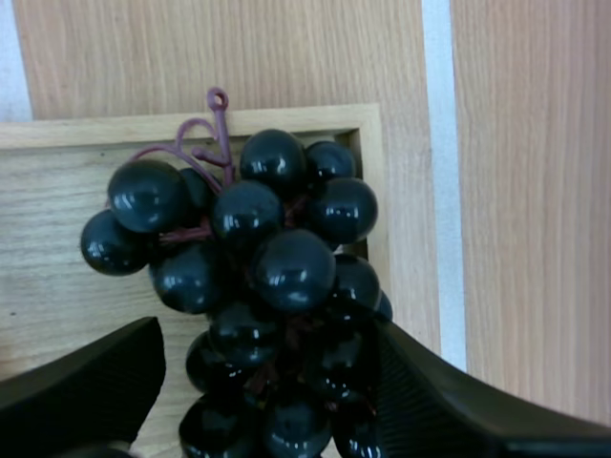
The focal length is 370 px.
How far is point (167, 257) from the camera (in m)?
0.102
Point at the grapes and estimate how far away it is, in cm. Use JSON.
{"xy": [259, 259], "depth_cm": 9.0}
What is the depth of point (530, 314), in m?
0.167
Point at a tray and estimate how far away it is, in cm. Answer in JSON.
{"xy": [57, 182], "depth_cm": 13.0}
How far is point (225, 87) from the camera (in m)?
0.141
